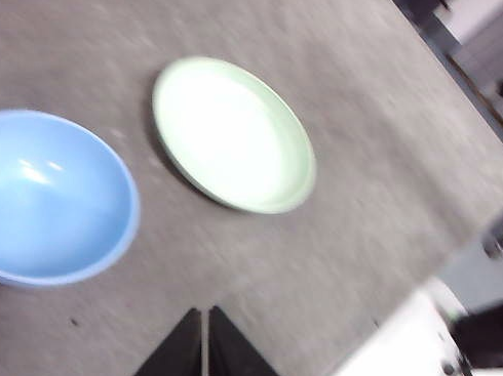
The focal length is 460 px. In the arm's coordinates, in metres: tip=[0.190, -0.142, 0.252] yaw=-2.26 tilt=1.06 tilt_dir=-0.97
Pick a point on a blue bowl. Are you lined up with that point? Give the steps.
Blue bowl: at (32, 199)
Spot straight below the gripper: below the picture
Gap right in the picture ≈ -0.048 m
Gap up in the picture ≈ 0.174 m
Picture right, in the arm's axes = (cos(yaw), sin(yaw)) = (cos(-2.26), sin(-2.26)) = (-0.636, -0.772)
Picture up, in the arm's axes = (-sin(yaw), cos(yaw)) = (0.772, -0.636)
Move = gap right × picture right + gap up × picture up = -0.048 × (-0.636, -0.772) + 0.174 × (0.772, -0.636) = (0.165, -0.074) m
Goal = tip + move = (0.190, -0.142) + (0.165, -0.074) = (0.355, -0.216) m
Distance to move = √(0.165² + (-0.074)²) = 0.181 m
Lined up (within 0.02 m)? 0.181 ≥ 0.02, so no
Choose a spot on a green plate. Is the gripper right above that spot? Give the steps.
Green plate: at (231, 134)
Spot straight below the gripper: below the picture
Gap right in the picture ≈ 0.138 m
Gap up in the picture ≈ 0.330 m
Picture right, in the arm's axes = (cos(yaw), sin(yaw)) = (cos(-2.26), sin(-2.26)) = (-0.636, -0.772)
Picture up, in the arm's axes = (-sin(yaw), cos(yaw)) = (0.772, -0.636)
Move = gap right × picture right + gap up × picture up = 0.138 × (-0.636, -0.772) + 0.330 × (0.772, -0.636) = (0.167, -0.316) m
Goal = tip + move = (0.190, -0.142) + (0.167, -0.316) = (0.357, -0.458) m
Distance to move = √(0.167² + (-0.316)²) = 0.357 m
Lined up (within 0.02 m)? 0.357 ≥ 0.02, so no
